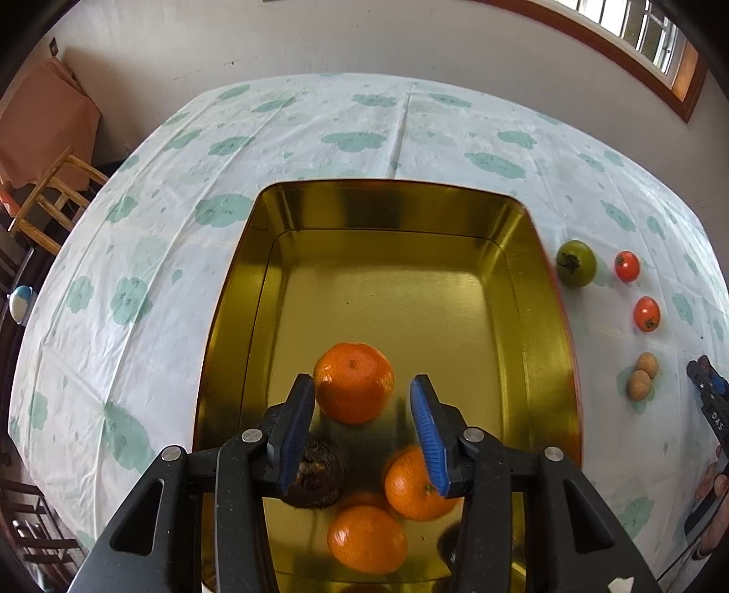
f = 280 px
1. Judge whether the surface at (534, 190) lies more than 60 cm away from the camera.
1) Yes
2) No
2
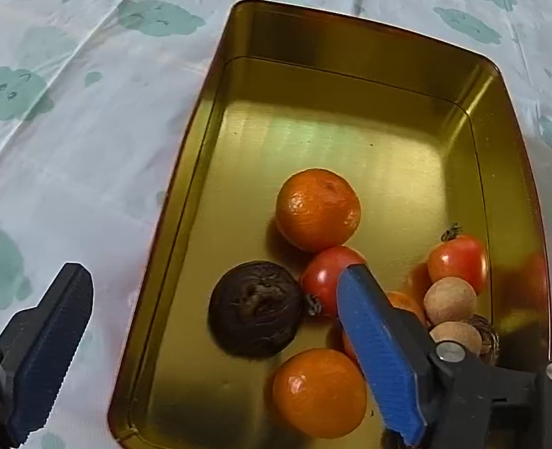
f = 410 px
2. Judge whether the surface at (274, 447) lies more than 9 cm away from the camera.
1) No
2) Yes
2
